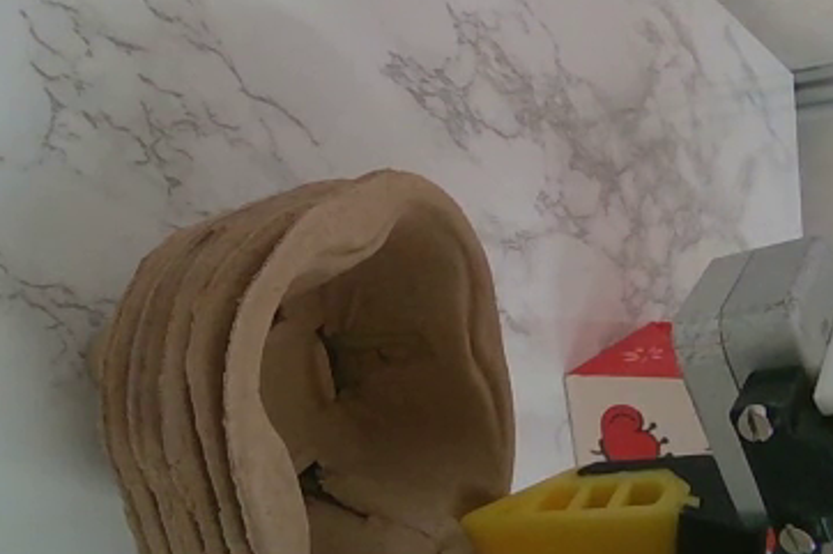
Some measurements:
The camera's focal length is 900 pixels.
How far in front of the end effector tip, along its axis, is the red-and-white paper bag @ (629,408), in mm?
232
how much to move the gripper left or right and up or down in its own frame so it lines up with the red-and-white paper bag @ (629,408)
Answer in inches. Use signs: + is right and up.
[4.0, -8.8]
